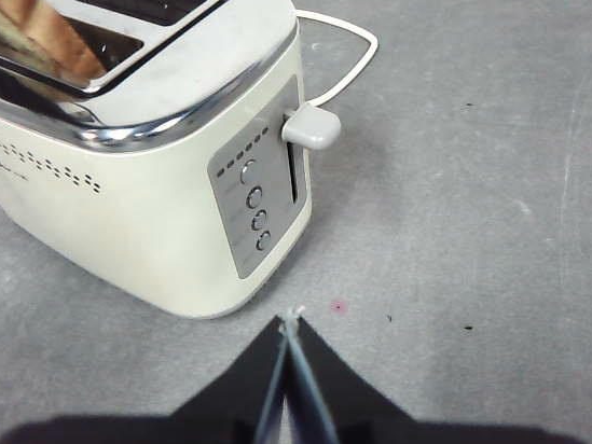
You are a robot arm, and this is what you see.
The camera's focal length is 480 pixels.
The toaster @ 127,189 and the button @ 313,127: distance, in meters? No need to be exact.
about 0.11 meters
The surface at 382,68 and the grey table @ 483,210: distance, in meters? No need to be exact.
about 0.22 meters
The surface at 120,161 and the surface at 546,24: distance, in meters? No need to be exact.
about 0.54 meters
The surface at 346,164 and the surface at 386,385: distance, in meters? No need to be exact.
about 0.21 meters
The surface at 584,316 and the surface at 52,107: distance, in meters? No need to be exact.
about 0.35 meters
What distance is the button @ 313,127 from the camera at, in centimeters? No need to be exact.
about 27 centimeters
